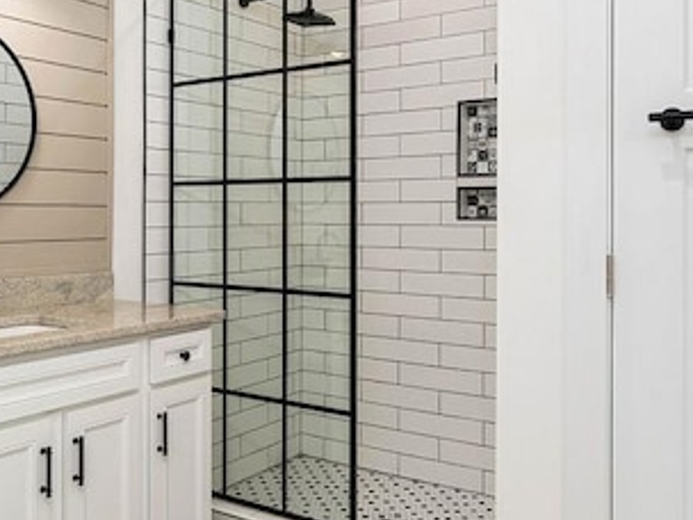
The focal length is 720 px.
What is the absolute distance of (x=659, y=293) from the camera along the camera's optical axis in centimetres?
176

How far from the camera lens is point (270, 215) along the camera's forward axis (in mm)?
2915

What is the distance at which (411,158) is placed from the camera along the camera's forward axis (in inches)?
141

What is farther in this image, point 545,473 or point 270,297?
point 270,297

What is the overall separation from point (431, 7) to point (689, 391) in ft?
7.75

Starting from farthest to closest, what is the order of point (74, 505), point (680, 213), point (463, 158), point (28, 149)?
point (463, 158) → point (28, 149) → point (74, 505) → point (680, 213)

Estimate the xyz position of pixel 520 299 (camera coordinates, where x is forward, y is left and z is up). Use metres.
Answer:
(1.94, -0.45, -0.10)

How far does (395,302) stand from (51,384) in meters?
1.96

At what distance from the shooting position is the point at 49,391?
2.04 metres

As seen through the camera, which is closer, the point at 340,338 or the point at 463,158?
the point at 340,338

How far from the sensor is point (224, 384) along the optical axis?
3068 mm

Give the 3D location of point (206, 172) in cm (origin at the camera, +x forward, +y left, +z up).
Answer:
(308, 61, 38)

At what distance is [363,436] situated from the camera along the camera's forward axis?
12.5 feet

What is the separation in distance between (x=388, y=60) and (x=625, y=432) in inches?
92.5

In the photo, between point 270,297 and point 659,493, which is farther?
point 270,297

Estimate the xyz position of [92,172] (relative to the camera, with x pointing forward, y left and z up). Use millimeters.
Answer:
(2805, 1017, 352)

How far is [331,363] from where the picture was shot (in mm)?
2860

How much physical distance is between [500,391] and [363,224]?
189cm

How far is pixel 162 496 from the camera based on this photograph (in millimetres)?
2436

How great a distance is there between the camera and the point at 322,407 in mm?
2899

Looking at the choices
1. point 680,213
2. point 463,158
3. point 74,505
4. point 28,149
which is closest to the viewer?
point 680,213

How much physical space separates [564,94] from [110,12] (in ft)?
6.23

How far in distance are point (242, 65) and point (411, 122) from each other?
0.98 meters
